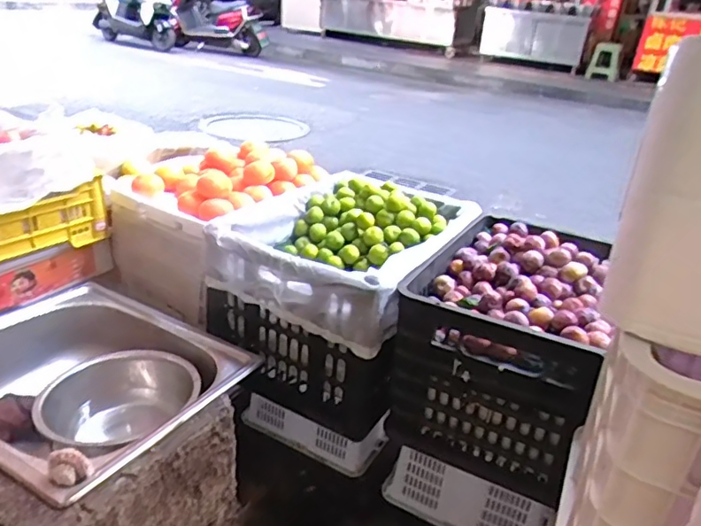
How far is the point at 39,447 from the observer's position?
2.826 feet

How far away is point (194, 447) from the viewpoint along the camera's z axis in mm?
736

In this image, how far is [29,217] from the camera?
99.2cm

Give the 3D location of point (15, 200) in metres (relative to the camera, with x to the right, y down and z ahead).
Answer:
(-0.604, -0.113, 0.983)

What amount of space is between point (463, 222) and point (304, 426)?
1.888 ft

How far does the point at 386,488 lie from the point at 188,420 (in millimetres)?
448

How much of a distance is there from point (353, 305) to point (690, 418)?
550 mm

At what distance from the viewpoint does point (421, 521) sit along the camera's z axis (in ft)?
3.288

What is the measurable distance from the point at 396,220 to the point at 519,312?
40.9 cm

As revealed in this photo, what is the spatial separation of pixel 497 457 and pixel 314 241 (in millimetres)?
578

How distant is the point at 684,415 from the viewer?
34.3 cm

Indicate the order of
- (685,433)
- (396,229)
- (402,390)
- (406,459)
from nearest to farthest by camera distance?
(685,433)
(402,390)
(406,459)
(396,229)

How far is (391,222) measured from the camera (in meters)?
1.181

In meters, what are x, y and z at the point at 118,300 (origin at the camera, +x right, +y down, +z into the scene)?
(-0.453, 0.073, 1.061)

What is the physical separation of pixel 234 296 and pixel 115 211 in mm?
372

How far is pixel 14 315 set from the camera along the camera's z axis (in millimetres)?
1016

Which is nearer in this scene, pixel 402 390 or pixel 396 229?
pixel 402 390

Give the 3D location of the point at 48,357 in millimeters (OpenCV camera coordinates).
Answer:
(-583, 182, 1050)

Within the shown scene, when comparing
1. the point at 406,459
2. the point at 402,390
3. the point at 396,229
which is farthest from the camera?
the point at 396,229

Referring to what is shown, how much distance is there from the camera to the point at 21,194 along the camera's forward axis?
3.225 ft

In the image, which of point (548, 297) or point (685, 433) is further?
point (548, 297)

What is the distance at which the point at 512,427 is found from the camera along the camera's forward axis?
81.3 centimetres

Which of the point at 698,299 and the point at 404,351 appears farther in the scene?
the point at 404,351
